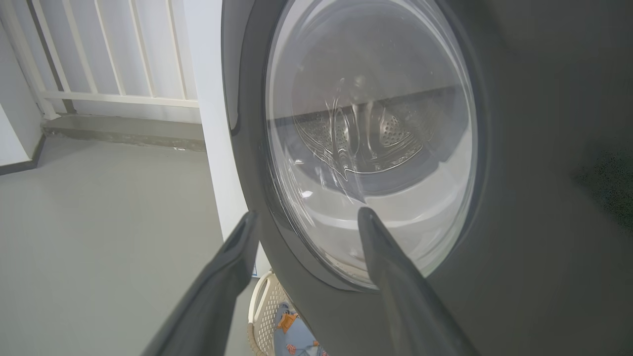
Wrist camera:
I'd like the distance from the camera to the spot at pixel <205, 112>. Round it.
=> 43 cm.
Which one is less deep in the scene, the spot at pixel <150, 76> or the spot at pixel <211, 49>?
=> The spot at pixel <211, 49>.
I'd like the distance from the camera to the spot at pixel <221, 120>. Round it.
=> 43 cm.
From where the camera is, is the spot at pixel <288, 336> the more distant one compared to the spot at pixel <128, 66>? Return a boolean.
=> False
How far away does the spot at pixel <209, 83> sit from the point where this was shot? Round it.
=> 40 cm.
